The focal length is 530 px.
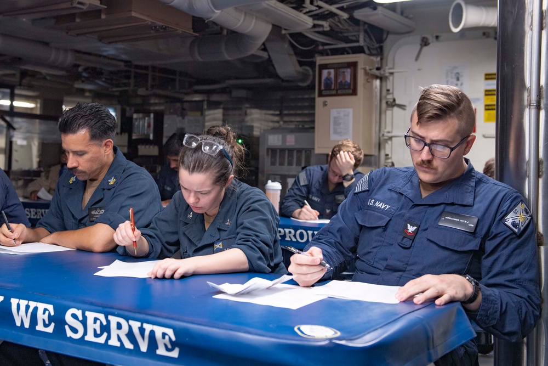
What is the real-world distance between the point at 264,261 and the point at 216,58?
4078 millimetres

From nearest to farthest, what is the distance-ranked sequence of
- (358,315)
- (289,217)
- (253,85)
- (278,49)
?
(358,315)
(289,217)
(278,49)
(253,85)

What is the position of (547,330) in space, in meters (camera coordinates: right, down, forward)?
(0.99, 0.53, 1.92)

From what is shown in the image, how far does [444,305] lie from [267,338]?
22.9 inches

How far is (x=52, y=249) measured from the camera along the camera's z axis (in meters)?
2.54

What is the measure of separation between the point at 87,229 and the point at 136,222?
0.23m

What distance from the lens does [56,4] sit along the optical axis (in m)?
4.20

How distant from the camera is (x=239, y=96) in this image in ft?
26.0

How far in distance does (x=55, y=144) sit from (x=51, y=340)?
25.6 feet

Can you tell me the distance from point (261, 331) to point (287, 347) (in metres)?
0.09

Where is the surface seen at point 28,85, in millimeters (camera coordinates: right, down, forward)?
(-3818, -1510, 8281)

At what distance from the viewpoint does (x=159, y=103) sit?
8.96 meters

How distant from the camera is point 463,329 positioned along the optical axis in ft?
5.04

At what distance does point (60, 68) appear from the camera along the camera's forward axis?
678 cm

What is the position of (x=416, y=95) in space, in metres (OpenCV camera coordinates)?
(1.58, -0.97, 5.92)

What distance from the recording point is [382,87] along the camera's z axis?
6.23 meters

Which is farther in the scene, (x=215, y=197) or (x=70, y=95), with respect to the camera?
(x=70, y=95)

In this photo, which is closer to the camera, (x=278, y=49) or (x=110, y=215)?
(x=110, y=215)

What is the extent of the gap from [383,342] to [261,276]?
865 millimetres

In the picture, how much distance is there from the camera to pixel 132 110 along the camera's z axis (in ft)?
30.0

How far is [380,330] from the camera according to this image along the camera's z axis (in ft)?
3.97

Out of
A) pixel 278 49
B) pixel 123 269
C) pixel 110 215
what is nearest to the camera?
pixel 123 269

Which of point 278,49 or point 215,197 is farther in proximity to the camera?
point 278,49
